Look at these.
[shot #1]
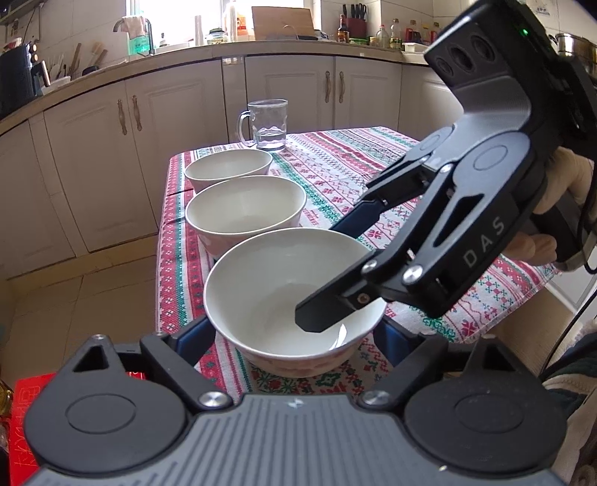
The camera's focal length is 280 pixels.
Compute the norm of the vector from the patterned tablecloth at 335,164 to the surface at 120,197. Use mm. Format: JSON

{"value_mm": 931}

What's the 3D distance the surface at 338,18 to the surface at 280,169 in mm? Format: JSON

{"value_mm": 1464}

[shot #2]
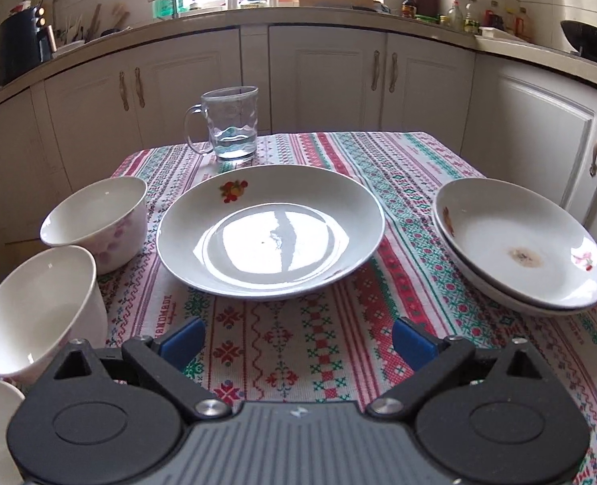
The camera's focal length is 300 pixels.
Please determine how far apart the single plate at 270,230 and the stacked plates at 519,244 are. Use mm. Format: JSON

{"value_mm": 243}

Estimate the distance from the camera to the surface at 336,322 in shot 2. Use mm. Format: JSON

{"value_mm": 183}

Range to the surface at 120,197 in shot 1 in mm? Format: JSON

{"value_mm": 954}

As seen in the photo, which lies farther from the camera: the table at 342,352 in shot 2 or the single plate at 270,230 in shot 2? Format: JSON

{"value": "single plate"}

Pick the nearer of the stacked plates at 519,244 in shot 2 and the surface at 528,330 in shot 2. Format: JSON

{"value": "surface at 528,330 in shot 2"}

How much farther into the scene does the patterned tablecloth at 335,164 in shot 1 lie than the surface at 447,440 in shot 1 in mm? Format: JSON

{"value_mm": 409}

